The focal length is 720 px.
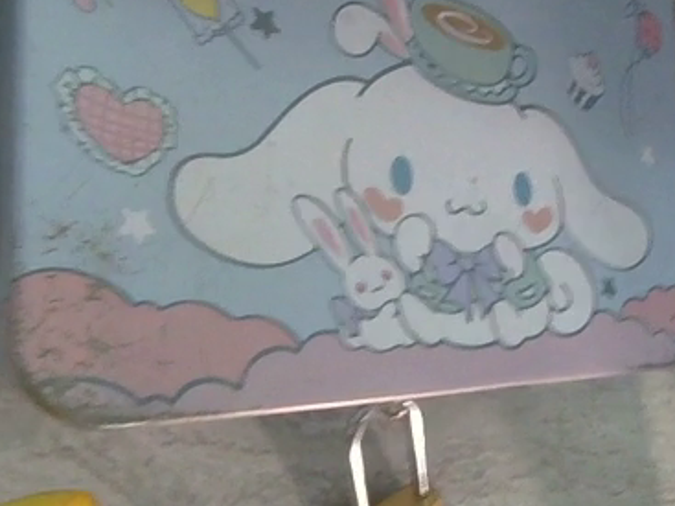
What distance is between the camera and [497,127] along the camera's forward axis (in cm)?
16.6

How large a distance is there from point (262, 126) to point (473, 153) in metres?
0.051

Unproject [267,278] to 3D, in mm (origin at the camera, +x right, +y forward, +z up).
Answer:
(-12, 134, -5)

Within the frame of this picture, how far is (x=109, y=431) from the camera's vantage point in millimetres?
189

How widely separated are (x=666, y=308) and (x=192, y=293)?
0.434ft

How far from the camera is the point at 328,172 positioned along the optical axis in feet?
0.469

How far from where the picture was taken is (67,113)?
0.120 m

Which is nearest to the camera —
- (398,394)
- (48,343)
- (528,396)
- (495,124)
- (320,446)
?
(48,343)

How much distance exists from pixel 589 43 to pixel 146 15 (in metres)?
0.116

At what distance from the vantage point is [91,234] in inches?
4.72

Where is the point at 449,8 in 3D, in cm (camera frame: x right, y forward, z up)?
(2.6, 16.3, 5.6)

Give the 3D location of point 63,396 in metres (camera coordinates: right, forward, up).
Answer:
(-0.042, 0.115, -0.022)

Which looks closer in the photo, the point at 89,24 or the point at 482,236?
the point at 89,24

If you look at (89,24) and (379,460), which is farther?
(379,460)

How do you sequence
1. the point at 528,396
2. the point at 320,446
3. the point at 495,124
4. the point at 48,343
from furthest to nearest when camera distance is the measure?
the point at 528,396 > the point at 320,446 > the point at 495,124 > the point at 48,343

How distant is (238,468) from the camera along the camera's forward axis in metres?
0.204

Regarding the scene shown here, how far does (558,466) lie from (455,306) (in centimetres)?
14.0

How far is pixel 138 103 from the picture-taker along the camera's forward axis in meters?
0.126

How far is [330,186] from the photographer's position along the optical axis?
0.468ft

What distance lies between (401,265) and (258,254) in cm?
3.2

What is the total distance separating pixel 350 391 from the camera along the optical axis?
139mm

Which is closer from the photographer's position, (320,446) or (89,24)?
(89,24)

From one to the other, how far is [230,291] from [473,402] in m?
0.141
